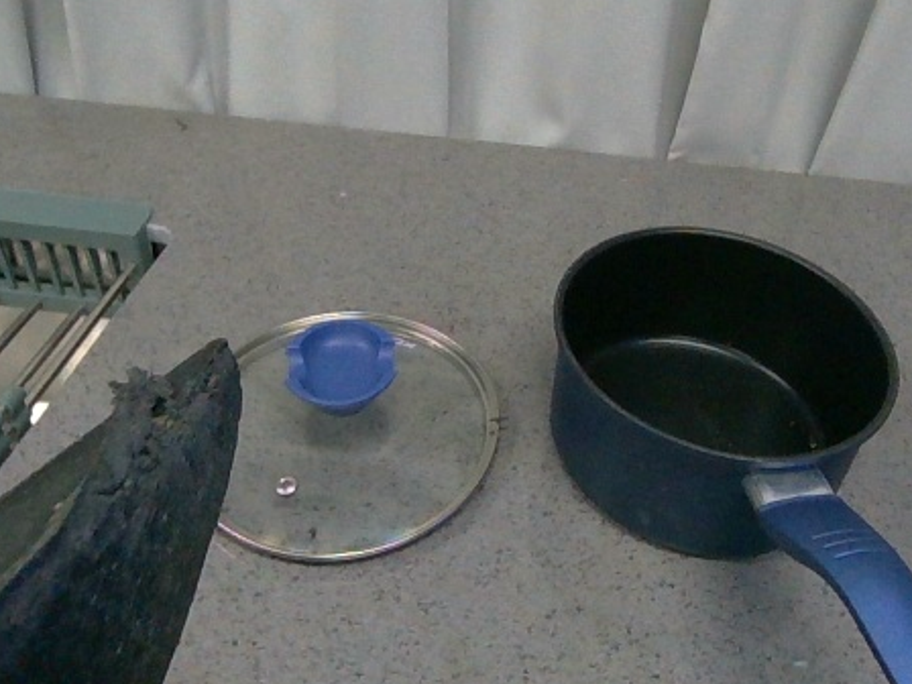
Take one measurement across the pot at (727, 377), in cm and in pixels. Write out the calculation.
Real size ~ 14.4 cm
Edges: (734, 556), (876, 320)
Apparent size = sqrt((876 - 734)**2 + (556 - 320)**2) = 275 px
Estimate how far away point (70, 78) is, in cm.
76.7
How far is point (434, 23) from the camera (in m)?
0.678
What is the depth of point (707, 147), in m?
0.717
